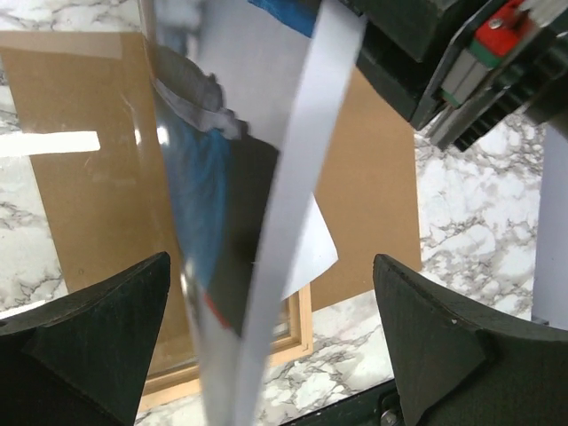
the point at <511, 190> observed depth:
56 centimetres
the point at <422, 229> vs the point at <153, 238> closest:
the point at <153, 238>
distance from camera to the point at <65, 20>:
27 centimetres
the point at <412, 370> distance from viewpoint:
10 centimetres
